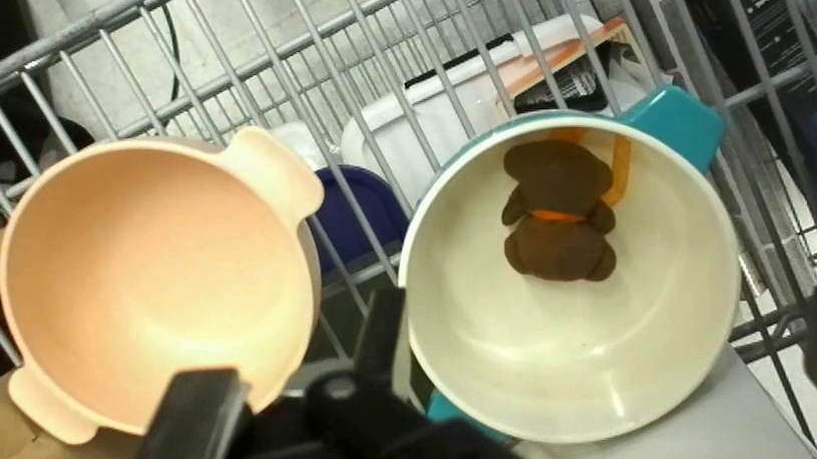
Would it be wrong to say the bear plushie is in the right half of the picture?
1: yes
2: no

2: no

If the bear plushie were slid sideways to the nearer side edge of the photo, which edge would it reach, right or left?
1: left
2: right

2: right

